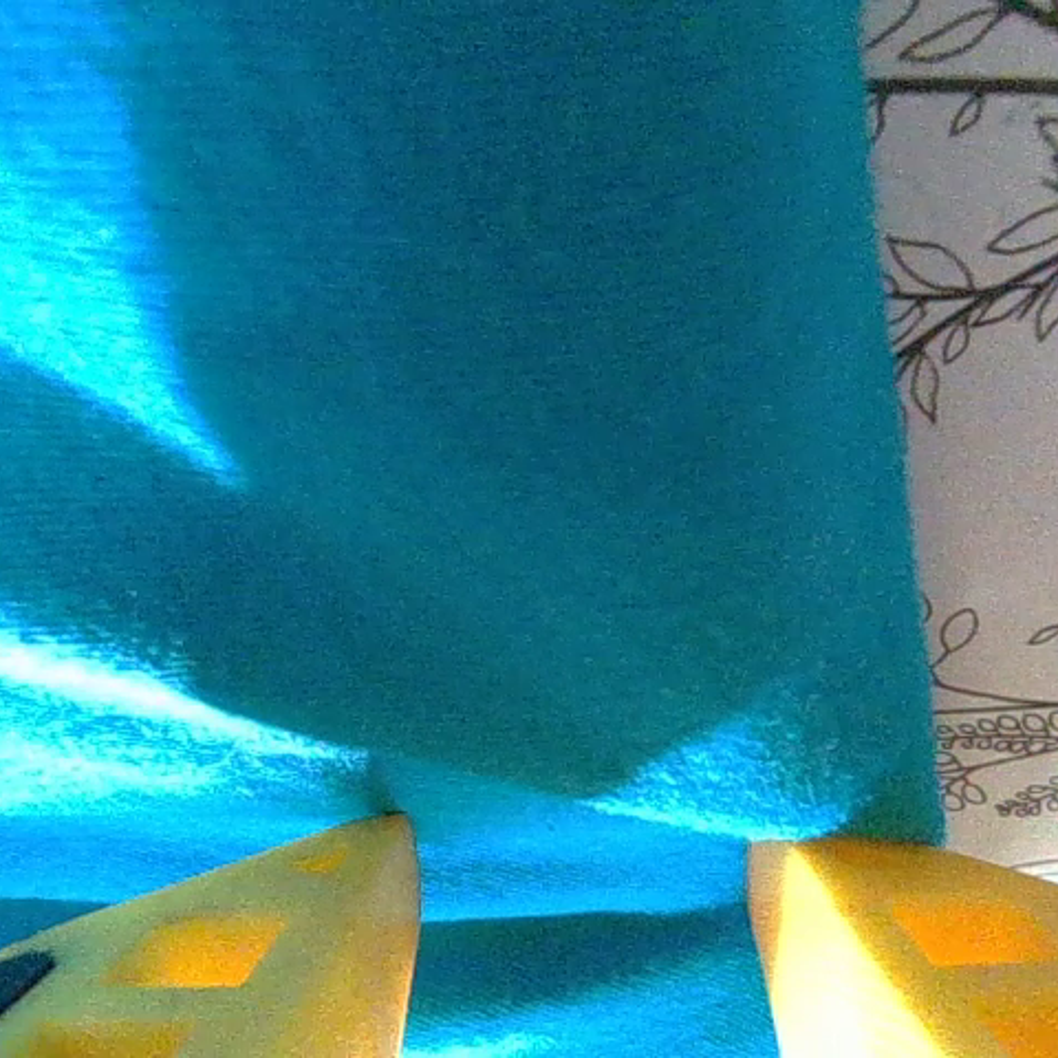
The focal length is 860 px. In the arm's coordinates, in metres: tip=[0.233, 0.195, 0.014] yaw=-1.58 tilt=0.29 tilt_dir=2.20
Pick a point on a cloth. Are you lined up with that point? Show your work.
Cloth: at (386, 417)
Going straight down, the gripper lands at: (592, 856)
Gap right in the picture ≈ -0.014 m
Gap up in the picture ≈ 0.055 m
Picture right, in the arm's axes = (cos(yaw), sin(yaw)) = (cos(-1.58), sin(-1.58)) = (-0.009, -1.000)
Picture up, in the arm's axes = (-sin(yaw), cos(yaw)) = (1.000, -0.009)
Move = gap right × picture right + gap up × picture up = -0.014 × (-0.009, -1.000) + 0.055 × (1.000, -0.009) = (0.055, 0.014) m
Target = tip + move = (0.233, 0.195) + (0.055, 0.014) = (0.288, 0.209) m
Length of the move = √(0.055² + 0.014²) = 0.057 m
Lined up (within 0.02 m)? 0.057 ≥ 0.02, so no
